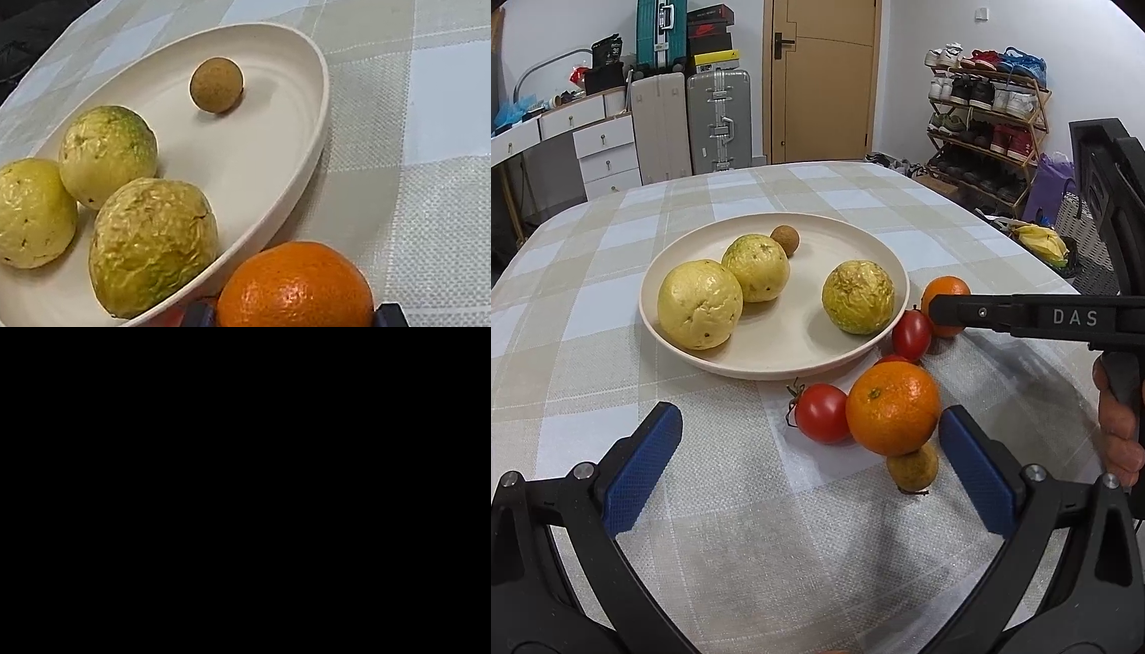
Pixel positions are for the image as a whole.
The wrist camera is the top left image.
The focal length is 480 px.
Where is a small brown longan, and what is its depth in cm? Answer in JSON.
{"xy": [217, 85], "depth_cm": 23.3}
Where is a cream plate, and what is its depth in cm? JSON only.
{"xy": [302, 100], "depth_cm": 21.8}
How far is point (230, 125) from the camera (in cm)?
23.6
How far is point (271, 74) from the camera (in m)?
0.246
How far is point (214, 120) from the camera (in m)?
0.244
